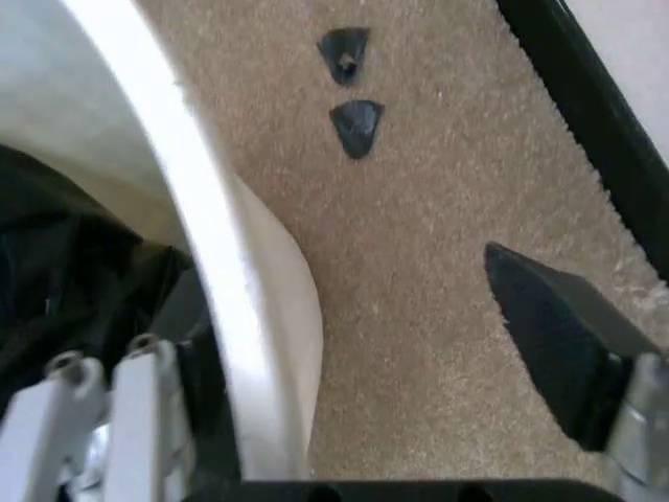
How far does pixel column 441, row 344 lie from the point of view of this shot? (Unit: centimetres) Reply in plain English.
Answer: It's about 31.3 cm away.
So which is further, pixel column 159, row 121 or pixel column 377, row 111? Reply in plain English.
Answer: Pixel column 377, row 111 is more distant.
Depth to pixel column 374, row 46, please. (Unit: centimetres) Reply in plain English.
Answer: The camera is 32.6 cm from pixel column 374, row 46.
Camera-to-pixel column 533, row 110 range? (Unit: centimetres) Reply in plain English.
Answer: It's roughly 30.8 cm from the lens.
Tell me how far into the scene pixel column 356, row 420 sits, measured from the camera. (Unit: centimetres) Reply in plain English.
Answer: Estimated at 31.6 cm.
